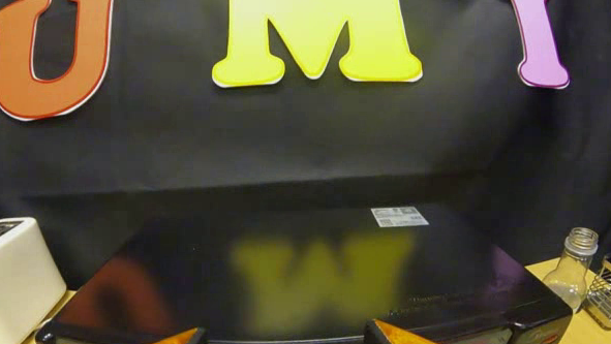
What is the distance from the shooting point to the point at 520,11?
46.5 centimetres

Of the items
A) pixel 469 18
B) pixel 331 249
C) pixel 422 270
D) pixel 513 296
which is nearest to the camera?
pixel 513 296

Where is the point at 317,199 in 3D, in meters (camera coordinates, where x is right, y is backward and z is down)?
(0.018, -0.474, 0.045)

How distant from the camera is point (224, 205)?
1.504ft

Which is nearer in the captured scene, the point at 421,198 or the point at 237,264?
the point at 237,264

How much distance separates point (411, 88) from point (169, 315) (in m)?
0.462

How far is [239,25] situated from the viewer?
0.435 meters

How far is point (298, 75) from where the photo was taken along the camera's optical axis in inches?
17.84

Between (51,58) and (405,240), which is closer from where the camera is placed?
(405,240)

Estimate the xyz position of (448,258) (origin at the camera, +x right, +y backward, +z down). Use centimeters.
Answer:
(9.7, -20.2, 6.5)

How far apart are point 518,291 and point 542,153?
504 mm

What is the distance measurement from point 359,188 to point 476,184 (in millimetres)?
211

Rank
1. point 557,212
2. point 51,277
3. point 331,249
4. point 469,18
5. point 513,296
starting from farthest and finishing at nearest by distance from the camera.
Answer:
point 557,212 → point 469,18 → point 51,277 → point 331,249 → point 513,296

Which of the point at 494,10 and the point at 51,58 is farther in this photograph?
the point at 494,10

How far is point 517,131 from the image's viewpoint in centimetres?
50.2

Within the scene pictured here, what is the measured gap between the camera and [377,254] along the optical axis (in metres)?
0.217

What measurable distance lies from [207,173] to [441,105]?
0.375m

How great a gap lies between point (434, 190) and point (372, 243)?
0.306 meters

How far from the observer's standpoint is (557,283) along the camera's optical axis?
0.747 feet

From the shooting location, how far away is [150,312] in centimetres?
15.4

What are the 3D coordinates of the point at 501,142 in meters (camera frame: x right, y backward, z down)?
(0.341, -0.501, -0.064)

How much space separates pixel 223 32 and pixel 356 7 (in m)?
0.205

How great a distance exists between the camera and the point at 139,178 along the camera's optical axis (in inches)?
17.32
